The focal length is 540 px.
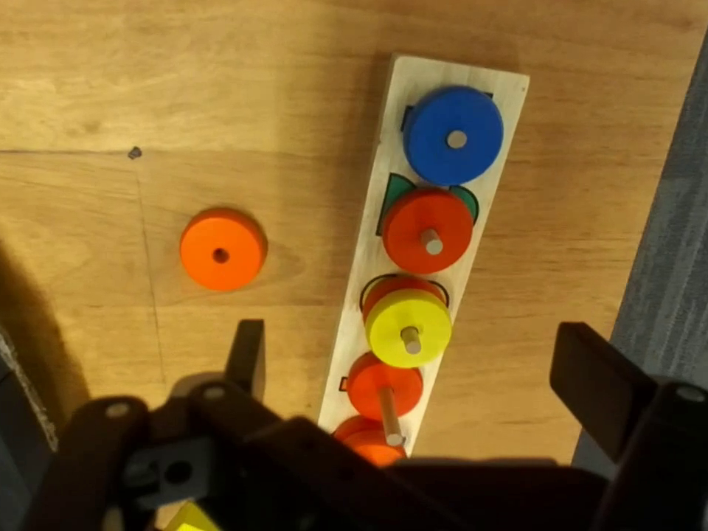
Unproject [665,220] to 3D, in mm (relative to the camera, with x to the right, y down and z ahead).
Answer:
(676, -97, 1243)

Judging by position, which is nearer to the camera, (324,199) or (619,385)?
(619,385)

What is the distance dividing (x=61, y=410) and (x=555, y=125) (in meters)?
0.283

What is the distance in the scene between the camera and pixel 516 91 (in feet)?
0.716

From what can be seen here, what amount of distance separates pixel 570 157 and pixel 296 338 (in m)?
0.153

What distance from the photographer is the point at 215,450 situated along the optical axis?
10.6 centimetres

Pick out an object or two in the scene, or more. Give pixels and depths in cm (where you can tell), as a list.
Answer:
- yellow ring (389, 324)
- reddish ring (395, 283)
- loose orange ring (222, 232)
- pale wooden board (366, 254): 24.4 cm

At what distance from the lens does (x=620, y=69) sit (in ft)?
0.754

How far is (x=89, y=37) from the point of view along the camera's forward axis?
202 mm

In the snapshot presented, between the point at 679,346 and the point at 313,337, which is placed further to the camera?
the point at 679,346

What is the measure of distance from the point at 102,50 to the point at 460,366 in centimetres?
22.5

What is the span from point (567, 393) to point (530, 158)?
0.394 feet

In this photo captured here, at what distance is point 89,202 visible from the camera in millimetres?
231

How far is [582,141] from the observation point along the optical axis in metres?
0.242

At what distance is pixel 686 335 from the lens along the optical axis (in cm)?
140.3

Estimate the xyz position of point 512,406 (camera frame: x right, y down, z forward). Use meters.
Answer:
(0.088, 0.079, 0.309)

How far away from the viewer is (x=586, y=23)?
22.0 cm

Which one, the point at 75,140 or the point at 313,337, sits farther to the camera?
the point at 313,337
